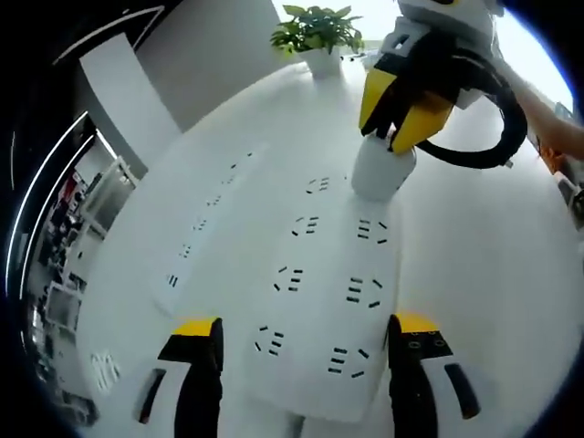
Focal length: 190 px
Input: Compute the depth of the spot at pixel [418, 93] in camera coordinates. (Unit: centimetres) Digits only.
Output: 7.5
Input: I'm trying to figure out if the spot at pixel [306, 320] or the spot at pixel [455, 143] is closer to the camera. Which?
Output: spot at pixel [306, 320]
Input: What's the depth to the spot at pixel [402, 297] (centimetres)? Digits only.
Output: 12.6
Input: Estimate the distance between the camera and the spot at pixel [413, 188]. (Unit: centimetres) Digits only.
Output: 17.7
Input: Report the depth value at the spot at pixel [165, 173]. (Unit: centimetres) Digits only.
Output: 44.1
Input: Say the depth of the spot at pixel [173, 224]. (Unit: centimetres) Digits only.
Output: 26.9
